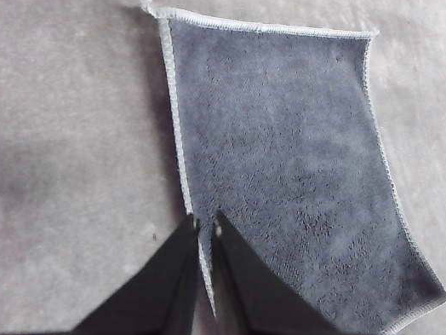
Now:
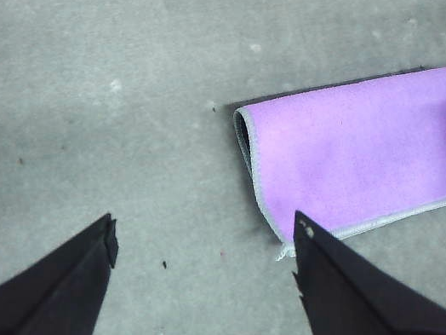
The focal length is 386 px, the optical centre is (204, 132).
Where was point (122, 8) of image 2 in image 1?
[15, 67]
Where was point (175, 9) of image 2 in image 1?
[103, 76]
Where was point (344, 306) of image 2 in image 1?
on the gripper
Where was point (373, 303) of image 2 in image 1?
on the gripper
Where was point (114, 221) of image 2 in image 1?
on the gripper
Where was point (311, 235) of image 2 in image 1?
on the gripper
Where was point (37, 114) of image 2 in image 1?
out of view
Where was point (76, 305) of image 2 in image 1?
on the gripper
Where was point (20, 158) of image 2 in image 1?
out of view
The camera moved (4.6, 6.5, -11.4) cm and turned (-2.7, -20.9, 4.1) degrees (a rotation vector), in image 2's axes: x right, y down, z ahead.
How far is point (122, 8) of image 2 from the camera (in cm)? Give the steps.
In image 1: (15, 67)
Lens distortion: small
Without the rotation = (15, 67) rotated by (2.7, 20.9, -4.1) degrees = (164, 63)
Shift in y = 63 - 8 = 55 px
Pixels from centre = 63 - 132 = -69 px
Depth = (focal length × move down - pixels from centre × move ahead) / shift = (386 × 6.5 - (-69) × (-11.4)) / 55 = (2509 - 786.6) / 55 = 1722.4 / 55 = 31.3 cm
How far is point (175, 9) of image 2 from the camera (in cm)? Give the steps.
In image 1: (103, 76)
Lens distortion: small
Without the rotation = (103, 76) rotated by (2.7, 20.9, -4.1) degrees = (242, 61)
Shift in x = 242 - 175 = 67 px
Pixels from centre = 242 - 204 = 38 px
Depth = (focal length × move right - pixels from centre × move ahead) / shift = (386 × 4.6 - 38 × (-11.4)) / 67 = (1775.6 - (-433.2)) / 67 = 2208.8 / 67 = 33.0 cm
